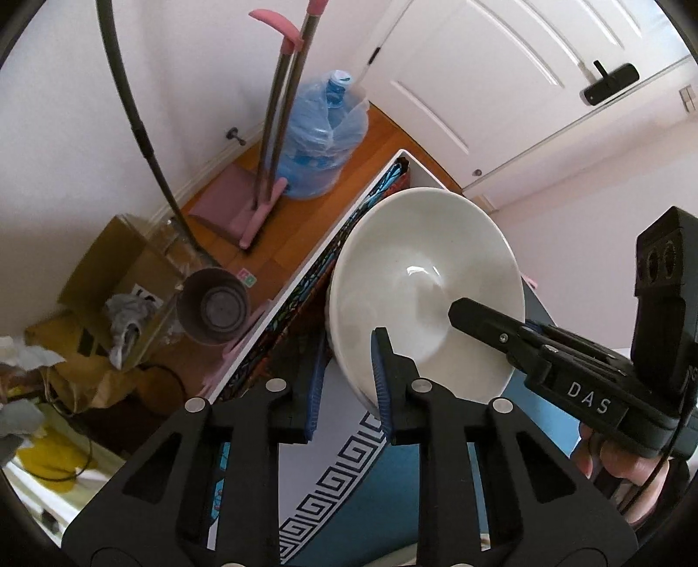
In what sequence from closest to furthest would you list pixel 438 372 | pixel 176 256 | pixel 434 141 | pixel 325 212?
pixel 438 372
pixel 176 256
pixel 325 212
pixel 434 141

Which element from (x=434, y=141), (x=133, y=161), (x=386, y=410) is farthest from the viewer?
(x=434, y=141)

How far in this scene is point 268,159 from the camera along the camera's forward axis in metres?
0.555

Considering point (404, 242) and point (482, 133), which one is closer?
point (404, 242)

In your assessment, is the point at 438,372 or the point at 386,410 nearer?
the point at 386,410

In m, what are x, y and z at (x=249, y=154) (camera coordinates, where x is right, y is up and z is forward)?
(-0.372, 0.444, 0.892)

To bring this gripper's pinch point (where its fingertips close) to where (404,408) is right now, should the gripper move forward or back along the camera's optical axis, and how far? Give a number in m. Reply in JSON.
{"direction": "back", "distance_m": 0.058}

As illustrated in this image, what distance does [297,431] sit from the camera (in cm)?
6.5

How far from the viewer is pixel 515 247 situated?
0.890 metres

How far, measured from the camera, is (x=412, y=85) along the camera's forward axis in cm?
95.8

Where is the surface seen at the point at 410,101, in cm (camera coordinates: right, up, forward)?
(28.6, 79.3, 103.7)

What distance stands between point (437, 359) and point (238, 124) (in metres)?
0.891

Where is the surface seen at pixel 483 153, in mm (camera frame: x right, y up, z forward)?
(612, 540, 1017)

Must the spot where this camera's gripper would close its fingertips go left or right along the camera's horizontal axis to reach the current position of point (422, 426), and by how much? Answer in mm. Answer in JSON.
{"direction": "right", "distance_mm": 21}

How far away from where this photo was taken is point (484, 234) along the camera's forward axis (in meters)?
0.139

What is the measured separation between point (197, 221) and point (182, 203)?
9.5 cm

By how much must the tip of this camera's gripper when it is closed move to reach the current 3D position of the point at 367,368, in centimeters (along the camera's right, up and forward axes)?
(1.0, -1.6, 0.4)

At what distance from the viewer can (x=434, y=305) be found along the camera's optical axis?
160 mm

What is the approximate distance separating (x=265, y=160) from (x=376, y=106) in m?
0.898

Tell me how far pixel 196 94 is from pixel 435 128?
1016 mm

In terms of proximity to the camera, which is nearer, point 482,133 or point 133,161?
point 133,161

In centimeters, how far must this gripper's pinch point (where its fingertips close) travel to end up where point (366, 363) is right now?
1.7

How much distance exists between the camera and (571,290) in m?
0.534

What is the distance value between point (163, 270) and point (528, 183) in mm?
1467

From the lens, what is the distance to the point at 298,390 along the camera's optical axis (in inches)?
3.14

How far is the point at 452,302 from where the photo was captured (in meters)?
0.162

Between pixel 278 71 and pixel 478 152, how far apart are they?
1.025 metres
